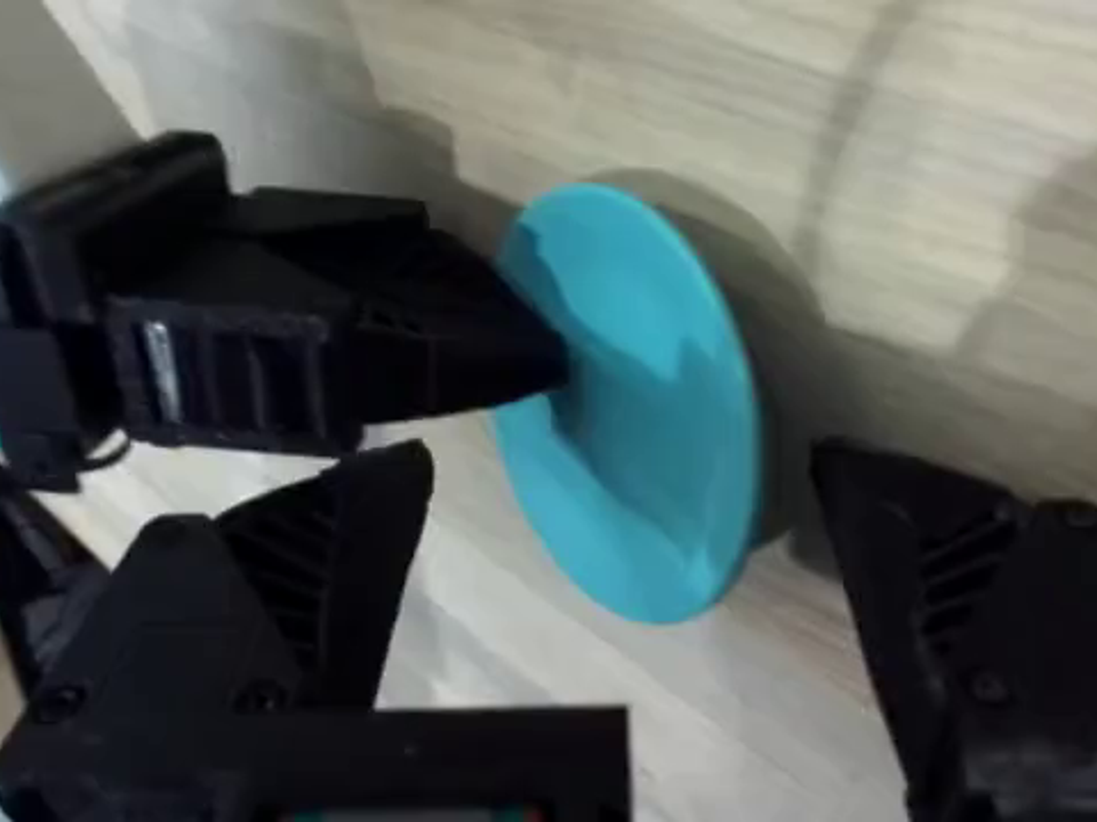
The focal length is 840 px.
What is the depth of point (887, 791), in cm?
23.7
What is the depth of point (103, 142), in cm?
21.2
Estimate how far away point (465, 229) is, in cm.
25.3
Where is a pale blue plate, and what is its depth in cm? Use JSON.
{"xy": [634, 448], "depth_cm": 21.7}
